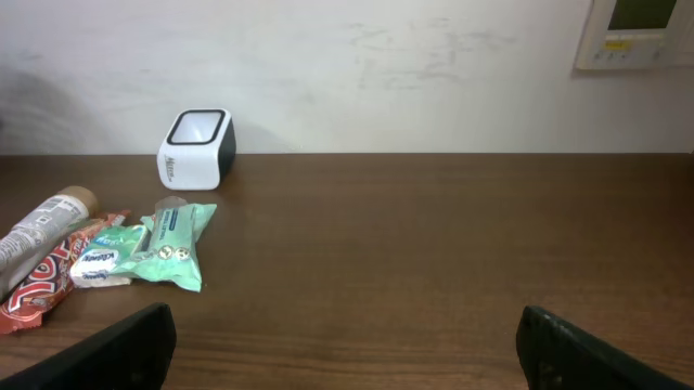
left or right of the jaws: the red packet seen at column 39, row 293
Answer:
Left
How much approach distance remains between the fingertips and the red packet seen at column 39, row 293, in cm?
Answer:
17.4 cm
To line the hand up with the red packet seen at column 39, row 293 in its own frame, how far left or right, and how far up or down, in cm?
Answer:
27.4 cm left, 14.0 cm down
